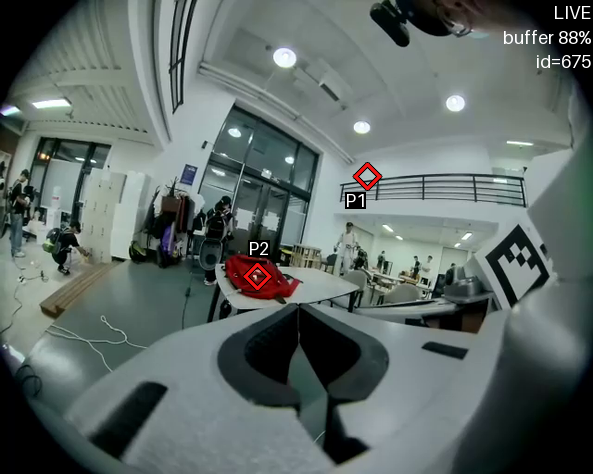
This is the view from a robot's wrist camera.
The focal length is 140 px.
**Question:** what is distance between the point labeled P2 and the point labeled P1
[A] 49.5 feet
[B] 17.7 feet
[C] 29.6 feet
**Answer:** [B]

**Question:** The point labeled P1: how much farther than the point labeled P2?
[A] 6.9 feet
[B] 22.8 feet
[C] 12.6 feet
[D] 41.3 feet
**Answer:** [C]

